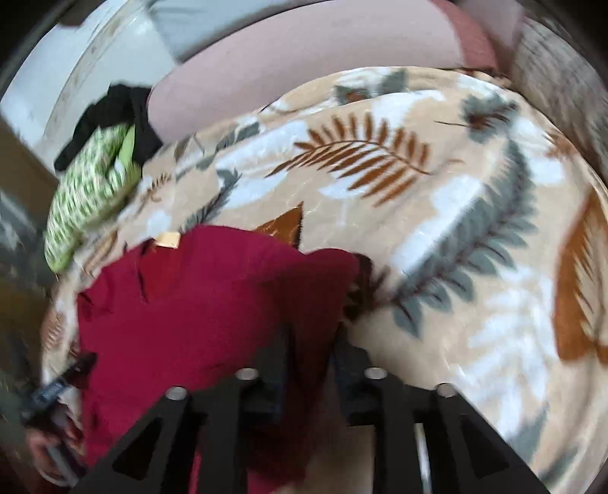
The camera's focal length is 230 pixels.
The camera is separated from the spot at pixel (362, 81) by 257 millimeters.
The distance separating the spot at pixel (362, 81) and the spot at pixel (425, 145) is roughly 173 millimeters.
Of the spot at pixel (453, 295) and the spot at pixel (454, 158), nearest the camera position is the spot at pixel (453, 295).
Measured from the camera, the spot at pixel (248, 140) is 270 millimeters away.
